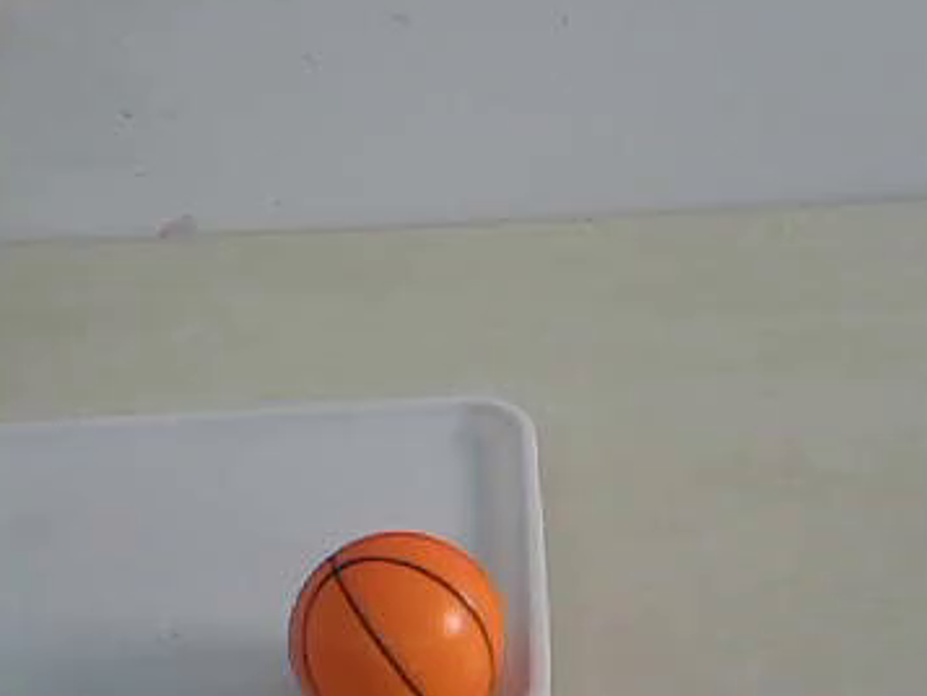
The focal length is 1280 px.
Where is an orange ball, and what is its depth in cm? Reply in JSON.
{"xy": [395, 621], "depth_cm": 33.4}
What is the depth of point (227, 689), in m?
0.393
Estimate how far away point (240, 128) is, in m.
0.655
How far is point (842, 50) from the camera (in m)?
0.618
